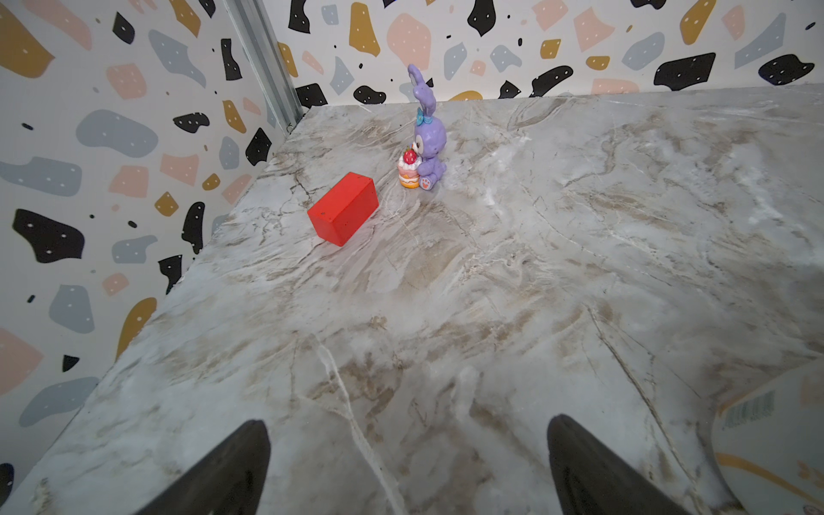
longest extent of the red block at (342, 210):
0.06 metres.
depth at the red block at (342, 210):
0.23 metres.
